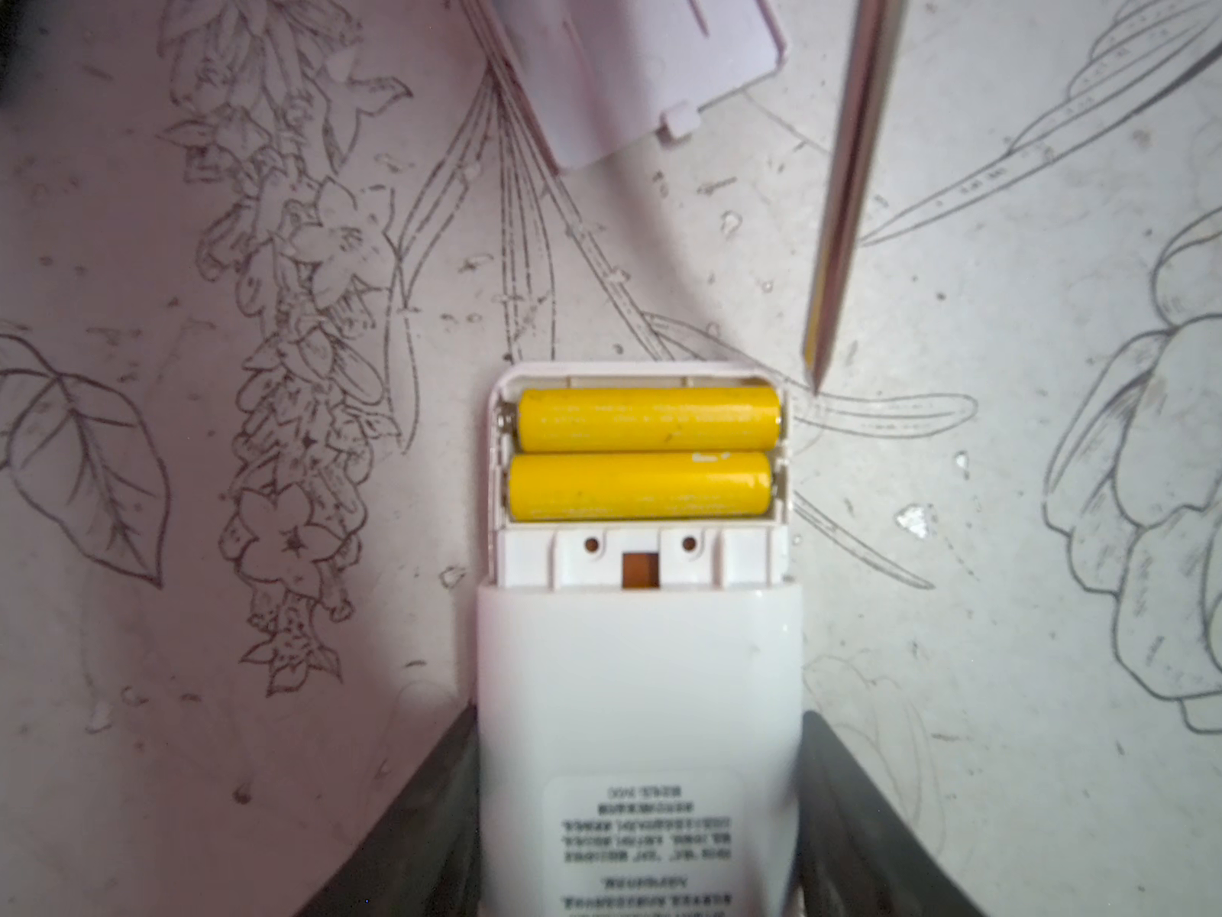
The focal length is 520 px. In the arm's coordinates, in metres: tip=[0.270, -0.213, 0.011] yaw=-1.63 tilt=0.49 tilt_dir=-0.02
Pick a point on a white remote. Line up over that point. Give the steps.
White remote: at (640, 633)
Where the gripper would land: (635, 746)
Gap right in the picture ≈ 0.002 m
Gap up in the picture ≈ 0.023 m
Picture right, in the arm's axes = (cos(yaw), sin(yaw)) = (cos(-1.63), sin(-1.63)) = (-0.059, -0.998)
Picture up, in the arm's axes = (-sin(yaw), cos(yaw)) = (0.998, -0.059)
Move = gap right × picture right + gap up × picture up = 0.002 × (-0.059, -0.998) + 0.023 × (0.998, -0.059) = (0.023, -0.003) m
New position = tip + move = (0.270, -0.213) + (0.023, -0.003) = (0.293, -0.216) m
Distance to move = √(0.023² + (-0.003)²) = 0.023 m
Lined up to begin with (within 0.02 m)? 0.023 ≥ 0.02, so no
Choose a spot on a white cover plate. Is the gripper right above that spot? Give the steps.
White cover plate: at (634, 71)
Where the gripper would land: (635, 746)
Gap right in the picture ≈ 0.000 m
Gap up in the picture ≈ 0.117 m
Picture right, in the arm's axes = (cos(yaw), sin(yaw)) = (cos(-1.63), sin(-1.63)) = (-0.059, -0.998)
Picture up, in the arm's axes = (-sin(yaw), cos(yaw)) = (0.998, -0.059)
Move = gap right × picture right + gap up × picture up = 0.000 × (-0.059, -0.998) + 0.117 × (0.998, -0.059) = (0.117, -0.007) m
New position = tip + move = (0.270, -0.213) + (0.117, -0.007) = (0.387, -0.220) m
Distance to move = √(0.117² + (-0.007)²) = 0.117 m
Lined up (within 0.02 m)? 0.117 ≥ 0.02, so no
